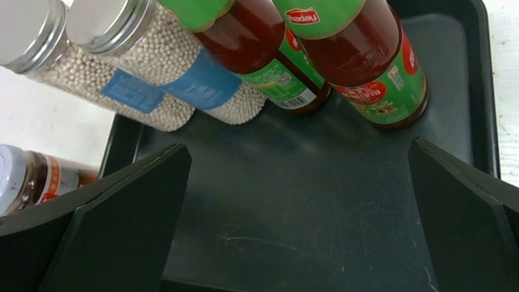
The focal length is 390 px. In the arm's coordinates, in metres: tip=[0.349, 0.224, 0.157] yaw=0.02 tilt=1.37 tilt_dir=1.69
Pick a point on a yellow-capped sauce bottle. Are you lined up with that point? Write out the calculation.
Yellow-capped sauce bottle: pixel (347, 29)
Spot straight below the gripper: (395, 212)
Offset right in the picture: about 0.020 m, ignoring height (the point only appears left of the landing spot because of the viewpoint)
Offset up in the picture: about 0.057 m
Picture right, in the arm's axes = (cos(yaw), sin(yaw)) = (cos(0.02), sin(0.02)) = (1.000, 0.020)
Picture up, in the arm's axes = (-sin(yaw), cos(yaw)) = (-0.020, 1.000)
Move = offset right * picture right + offset up * picture up = 0.020 * (1.000, 0.020) + 0.057 * (-0.020, 1.000) = (0.019, 0.057) m
Goal = tip + move = (0.349, 0.224) + (0.019, 0.057) = (0.368, 0.281) m
Length of the move = sqrt(0.019^2 + 0.057^2) = 0.060 m
Lined up (within 0.02 m)? 0.060 >= 0.02, so no
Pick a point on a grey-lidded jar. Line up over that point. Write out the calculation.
Grey-lidded jar: pixel (34, 48)
Spot straight below the gripper: (395, 212)
Offset right in the picture: about -0.184 m
Offset up in the picture: about 0.096 m
Picture right, in the arm's axes = (cos(yaw), sin(yaw)) = (cos(0.02), sin(0.02)) = (1.000, 0.020)
Picture up, in the arm's axes = (-sin(yaw), cos(yaw)) = (-0.020, 1.000)
Move = offset right * picture right + offset up * picture up = -0.184 * (1.000, 0.020) + 0.096 * (-0.020, 1.000) = (-0.186, 0.092) m
Goal = tip + move = (0.349, 0.224) + (-0.186, 0.092) = (0.163, 0.316) m
Length of the move = sqrt((-0.186)^2 + 0.092^2) = 0.208 m
Lined up already (within 0.02 m)? 0.208 >= 0.02, so no
